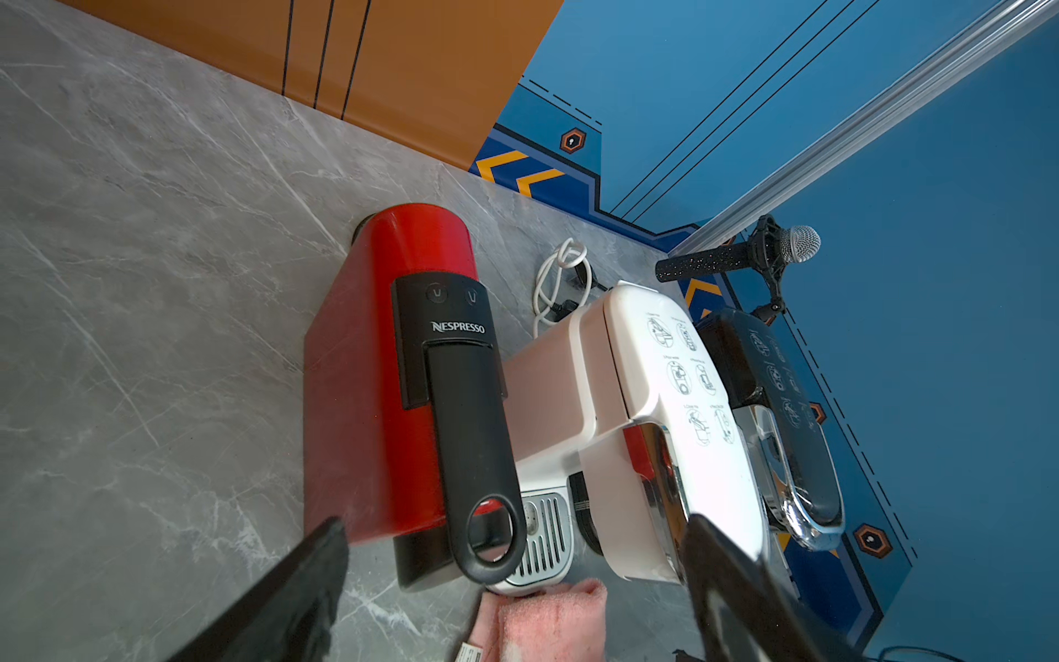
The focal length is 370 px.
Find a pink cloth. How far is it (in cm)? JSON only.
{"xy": [549, 626], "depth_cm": 32.7}
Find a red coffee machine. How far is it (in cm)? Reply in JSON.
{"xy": [410, 463], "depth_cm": 18.5}
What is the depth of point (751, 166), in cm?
74.4
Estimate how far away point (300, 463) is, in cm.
31.5
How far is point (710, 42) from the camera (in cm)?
52.9
